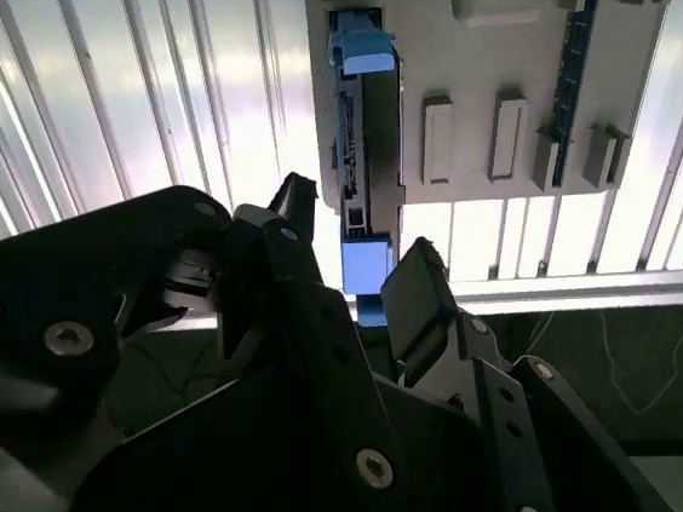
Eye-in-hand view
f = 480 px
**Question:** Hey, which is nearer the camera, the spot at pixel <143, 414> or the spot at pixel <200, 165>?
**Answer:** the spot at pixel <200, 165>

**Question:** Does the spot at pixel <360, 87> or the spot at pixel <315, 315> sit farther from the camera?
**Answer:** The spot at pixel <360, 87> sits farther back.

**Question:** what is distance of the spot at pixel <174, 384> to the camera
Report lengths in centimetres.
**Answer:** It's about 158.4 cm away.

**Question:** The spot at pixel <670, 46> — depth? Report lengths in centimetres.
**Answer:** 30.7 cm or so.

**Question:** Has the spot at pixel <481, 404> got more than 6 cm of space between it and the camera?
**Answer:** yes

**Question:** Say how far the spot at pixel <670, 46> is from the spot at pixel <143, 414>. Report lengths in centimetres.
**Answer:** I get 176.8 cm.

